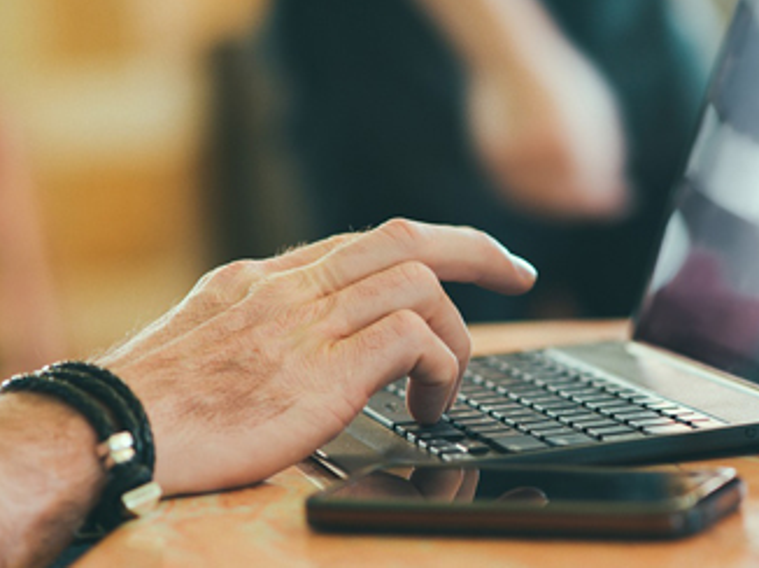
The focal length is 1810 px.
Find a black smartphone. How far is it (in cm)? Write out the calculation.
Location: (527, 503)
Edge pixels: (308, 503), (741, 499)
Apparent size = √((741 − 308)² + (503 − 499)²) = 433 px
Physical size ≈ 13.1 cm
Distance = focal length × physical size ÷ apparent size = 1810 × 13.1 ÷ 433 = 54.8 cm
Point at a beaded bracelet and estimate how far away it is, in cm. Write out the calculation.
Location: (112, 436)
Edge pixels: (66, 361), (143, 513)
Apparent size = √((143 − 66)² + (513 − 361)²) = 170 px
Physical size ≈ 5.7 cm
Distance = focal length × physical size ÷ apparent size = 1810 × 5.7 ÷ 170 = 60.7 cm
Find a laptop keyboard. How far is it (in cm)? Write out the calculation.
Location: (538, 408)
Edge pixels: (371, 413), (720, 422)
Apparent size = √((720 − 371)² + (422 − 413)²) = 349 px
Physical size ≈ 13.3 cm
Distance = focal length × physical size ÷ apparent size = 1810 × 13.3 ÷ 349 = 69.0 cm
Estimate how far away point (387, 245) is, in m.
0.69
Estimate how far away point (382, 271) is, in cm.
68.7
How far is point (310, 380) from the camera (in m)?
0.64
